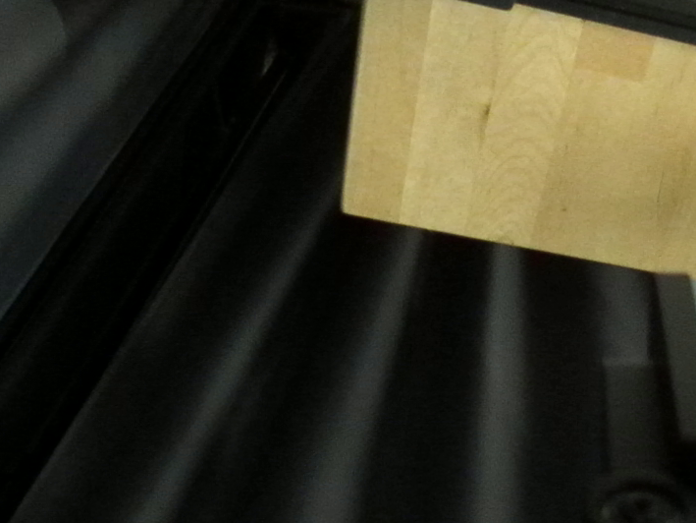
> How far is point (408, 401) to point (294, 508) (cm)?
12.9 cm
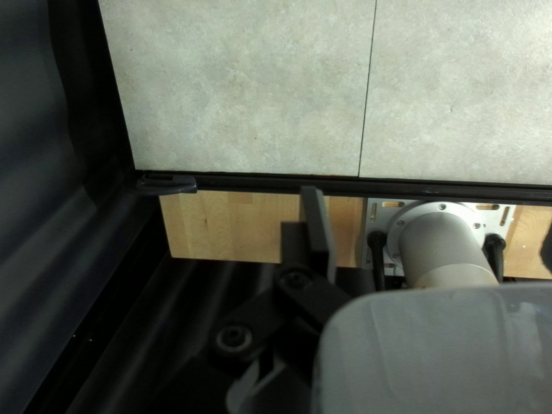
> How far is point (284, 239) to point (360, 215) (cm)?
45.0 cm
